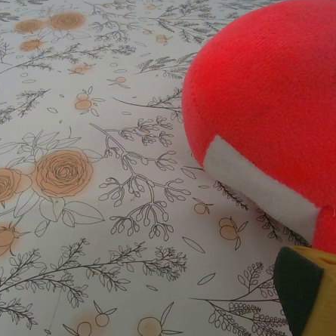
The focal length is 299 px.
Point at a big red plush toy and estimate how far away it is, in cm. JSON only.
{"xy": [284, 102], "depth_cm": 11.6}
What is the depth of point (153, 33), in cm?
30.3
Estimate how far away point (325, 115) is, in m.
0.11
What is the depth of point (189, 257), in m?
0.16
